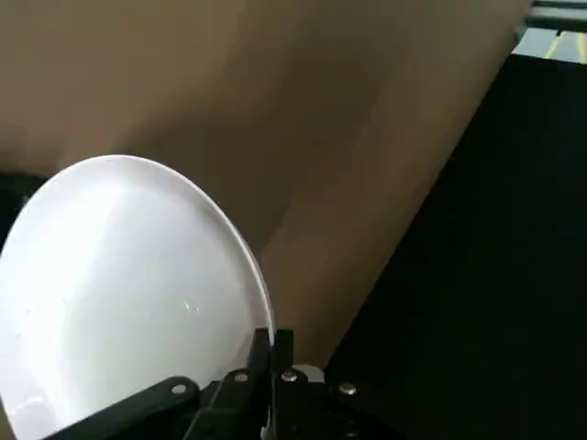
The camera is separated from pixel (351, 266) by 0.621 meters.
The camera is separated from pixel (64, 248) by 0.182 meters.
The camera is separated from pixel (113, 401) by 0.185 meters.
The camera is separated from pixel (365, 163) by 0.503 meters.
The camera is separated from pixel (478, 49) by 0.544 meters.
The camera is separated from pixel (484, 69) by 0.584 meters.
